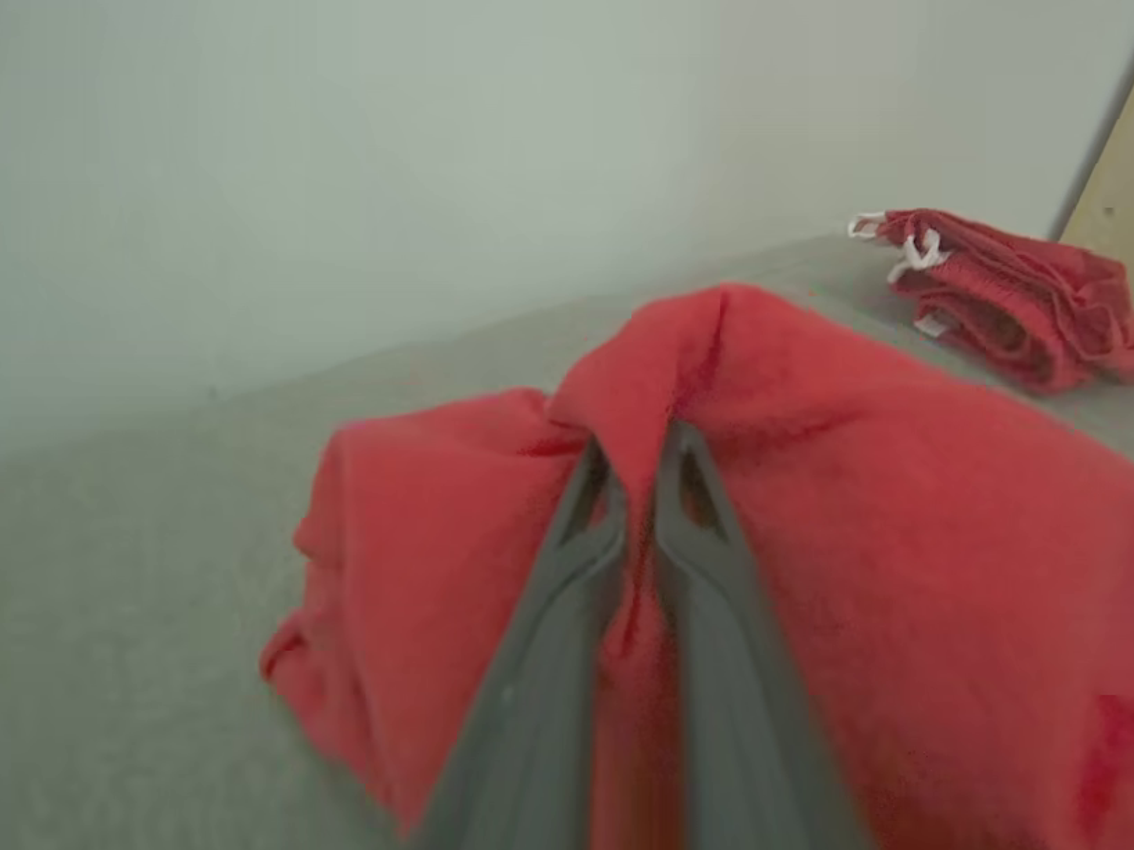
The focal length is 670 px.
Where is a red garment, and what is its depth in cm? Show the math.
Pixel: (1028, 294)
Edge pixels: (997, 369), (1033, 239)
Size in pixels = √((1033 - 997)² + (369 - 239)²) = 135 px
True size ≈ 7.2 cm
Distance from the camera = focal length × true size / size in pixels = 670 × 7.2 / 135 = 35.7 cm
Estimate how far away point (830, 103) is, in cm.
66.2
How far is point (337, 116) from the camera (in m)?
0.396
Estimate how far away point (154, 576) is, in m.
0.192
